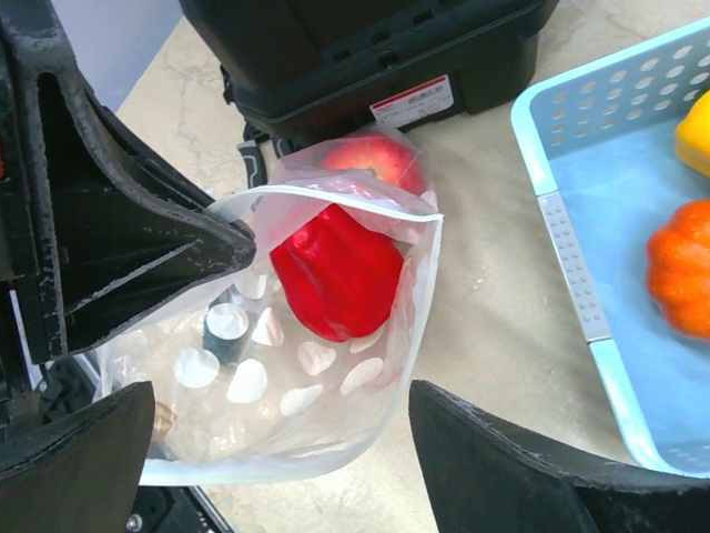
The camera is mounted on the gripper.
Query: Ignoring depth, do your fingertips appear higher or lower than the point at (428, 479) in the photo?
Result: higher
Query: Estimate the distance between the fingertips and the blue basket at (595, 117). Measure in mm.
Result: 278
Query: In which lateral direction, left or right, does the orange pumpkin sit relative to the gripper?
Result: right
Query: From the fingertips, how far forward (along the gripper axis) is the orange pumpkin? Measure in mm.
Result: 87
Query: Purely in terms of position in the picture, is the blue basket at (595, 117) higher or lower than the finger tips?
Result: higher
